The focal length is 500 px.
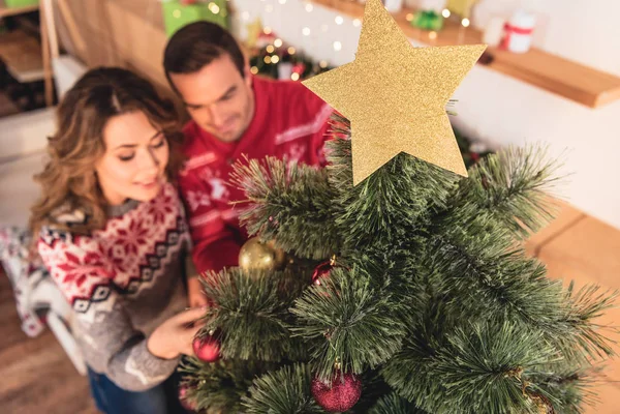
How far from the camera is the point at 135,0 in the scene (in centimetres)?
261

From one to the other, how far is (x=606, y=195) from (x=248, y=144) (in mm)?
894

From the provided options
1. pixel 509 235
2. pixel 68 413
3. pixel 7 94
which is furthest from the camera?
pixel 7 94

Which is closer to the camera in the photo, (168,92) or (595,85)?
(595,85)

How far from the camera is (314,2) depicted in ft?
5.13

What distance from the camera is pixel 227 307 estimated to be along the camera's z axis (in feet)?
1.84

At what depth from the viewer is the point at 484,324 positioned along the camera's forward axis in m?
0.48

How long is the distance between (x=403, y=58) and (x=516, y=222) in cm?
25

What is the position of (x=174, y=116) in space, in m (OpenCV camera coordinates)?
(-0.31, -0.21, 1.13)

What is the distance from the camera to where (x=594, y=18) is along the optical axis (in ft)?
3.54

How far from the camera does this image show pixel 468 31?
1.30 meters

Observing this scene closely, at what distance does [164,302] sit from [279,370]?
2.20 ft

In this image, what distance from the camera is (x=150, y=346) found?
84 cm

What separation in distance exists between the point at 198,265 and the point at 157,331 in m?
0.39

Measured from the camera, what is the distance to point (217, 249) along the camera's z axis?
1192 millimetres

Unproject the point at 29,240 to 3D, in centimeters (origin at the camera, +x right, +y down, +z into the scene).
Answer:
(-106, 13, 187)

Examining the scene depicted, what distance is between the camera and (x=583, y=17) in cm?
110

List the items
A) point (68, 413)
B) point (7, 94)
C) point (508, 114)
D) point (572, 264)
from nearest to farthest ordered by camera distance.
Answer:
point (572, 264)
point (508, 114)
point (68, 413)
point (7, 94)

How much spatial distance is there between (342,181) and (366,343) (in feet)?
0.53

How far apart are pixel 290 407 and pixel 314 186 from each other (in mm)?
244

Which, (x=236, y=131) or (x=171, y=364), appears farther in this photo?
(x=236, y=131)

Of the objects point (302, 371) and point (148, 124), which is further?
point (148, 124)

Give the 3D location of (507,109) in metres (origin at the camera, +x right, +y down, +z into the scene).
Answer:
(0.53, -0.26, 1.33)
